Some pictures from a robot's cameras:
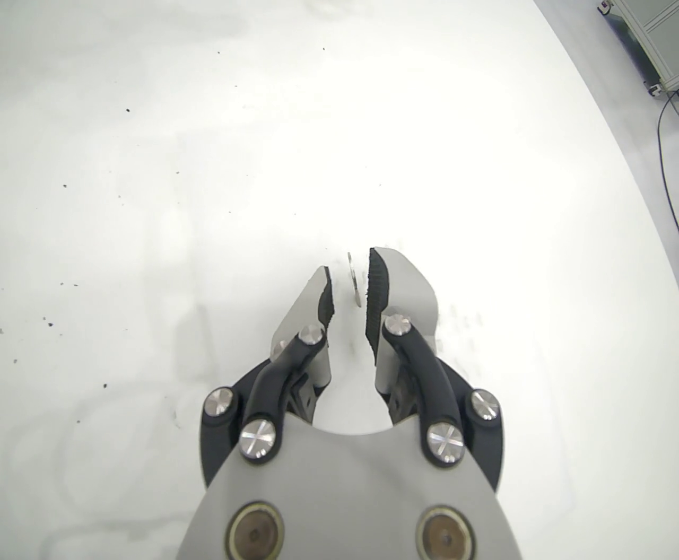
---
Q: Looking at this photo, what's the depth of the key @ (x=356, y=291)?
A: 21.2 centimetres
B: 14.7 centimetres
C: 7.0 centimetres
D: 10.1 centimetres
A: B
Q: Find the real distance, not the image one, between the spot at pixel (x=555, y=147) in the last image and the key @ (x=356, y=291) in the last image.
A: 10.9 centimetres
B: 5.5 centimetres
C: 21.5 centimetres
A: C
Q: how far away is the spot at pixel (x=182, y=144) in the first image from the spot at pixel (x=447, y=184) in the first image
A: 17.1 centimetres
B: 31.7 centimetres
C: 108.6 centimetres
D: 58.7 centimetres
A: A
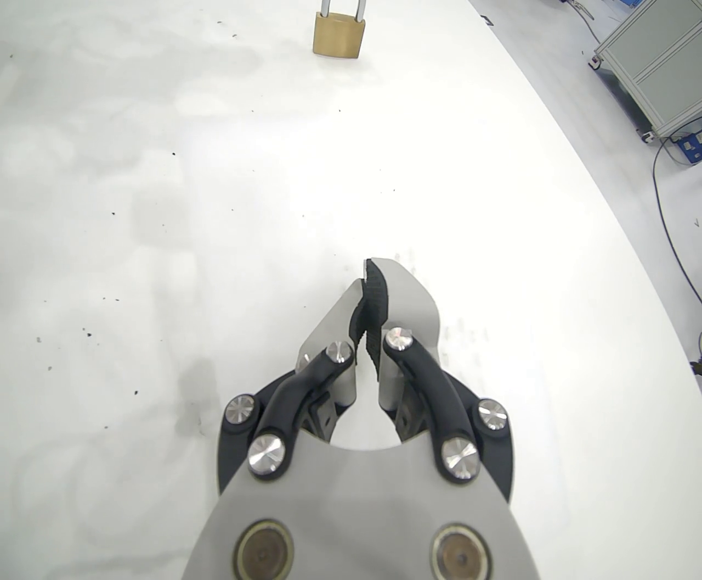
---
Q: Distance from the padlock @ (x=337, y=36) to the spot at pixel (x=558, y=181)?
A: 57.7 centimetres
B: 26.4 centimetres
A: B
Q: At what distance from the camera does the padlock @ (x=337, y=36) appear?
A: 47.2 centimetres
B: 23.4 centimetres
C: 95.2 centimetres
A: B
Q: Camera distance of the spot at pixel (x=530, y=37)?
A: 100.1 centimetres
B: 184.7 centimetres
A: B
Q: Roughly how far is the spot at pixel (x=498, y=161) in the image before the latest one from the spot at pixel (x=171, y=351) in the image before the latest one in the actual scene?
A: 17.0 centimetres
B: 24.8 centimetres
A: B
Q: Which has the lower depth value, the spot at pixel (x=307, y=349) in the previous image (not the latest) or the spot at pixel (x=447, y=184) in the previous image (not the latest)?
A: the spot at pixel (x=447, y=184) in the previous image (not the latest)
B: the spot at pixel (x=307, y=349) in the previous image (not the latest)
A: B
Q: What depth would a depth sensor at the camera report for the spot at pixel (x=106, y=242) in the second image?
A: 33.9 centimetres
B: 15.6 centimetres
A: B
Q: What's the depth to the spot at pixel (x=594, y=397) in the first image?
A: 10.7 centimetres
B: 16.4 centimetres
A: B
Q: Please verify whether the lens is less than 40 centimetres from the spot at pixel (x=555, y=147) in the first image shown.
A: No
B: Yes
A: B
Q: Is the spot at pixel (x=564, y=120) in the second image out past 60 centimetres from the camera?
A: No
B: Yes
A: B
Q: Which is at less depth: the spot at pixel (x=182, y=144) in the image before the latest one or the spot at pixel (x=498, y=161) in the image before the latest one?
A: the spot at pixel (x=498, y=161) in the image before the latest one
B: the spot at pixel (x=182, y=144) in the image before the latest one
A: B
